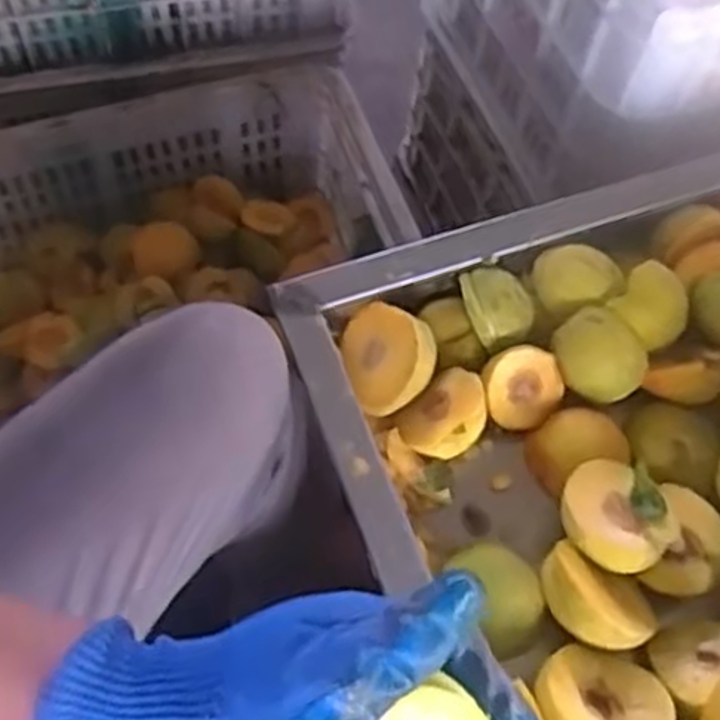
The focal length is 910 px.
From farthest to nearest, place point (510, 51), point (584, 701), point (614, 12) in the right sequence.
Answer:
1. point (510, 51)
2. point (614, 12)
3. point (584, 701)

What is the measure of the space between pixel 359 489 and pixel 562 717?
154 millimetres

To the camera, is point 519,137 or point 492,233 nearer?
point 492,233

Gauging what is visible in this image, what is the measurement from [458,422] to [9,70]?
0.59 m

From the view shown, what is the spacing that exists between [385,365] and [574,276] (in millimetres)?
144

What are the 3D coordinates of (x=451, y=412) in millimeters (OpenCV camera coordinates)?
(56, 30, 597)

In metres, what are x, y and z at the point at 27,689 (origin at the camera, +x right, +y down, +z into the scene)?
(-0.118, 0.114, 0.339)

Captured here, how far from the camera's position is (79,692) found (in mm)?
326

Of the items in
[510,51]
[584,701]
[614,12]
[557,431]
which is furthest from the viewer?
[510,51]

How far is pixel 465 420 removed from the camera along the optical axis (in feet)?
1.95

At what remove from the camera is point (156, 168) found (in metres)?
0.96

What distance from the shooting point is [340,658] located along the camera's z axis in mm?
326

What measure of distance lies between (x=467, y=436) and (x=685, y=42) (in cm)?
32.3

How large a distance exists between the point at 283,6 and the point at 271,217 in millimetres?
227

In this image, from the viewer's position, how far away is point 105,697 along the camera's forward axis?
328mm

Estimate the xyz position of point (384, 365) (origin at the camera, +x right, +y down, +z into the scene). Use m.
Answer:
(0.015, 0.001, 0.598)

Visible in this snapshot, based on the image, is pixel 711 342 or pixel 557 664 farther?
pixel 711 342

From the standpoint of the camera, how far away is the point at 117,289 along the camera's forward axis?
914 mm

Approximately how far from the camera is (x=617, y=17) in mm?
655

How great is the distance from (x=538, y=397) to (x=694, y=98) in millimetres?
306

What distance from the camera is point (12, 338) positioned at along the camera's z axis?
0.92 meters

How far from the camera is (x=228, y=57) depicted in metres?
0.91

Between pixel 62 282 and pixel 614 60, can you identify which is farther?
pixel 62 282
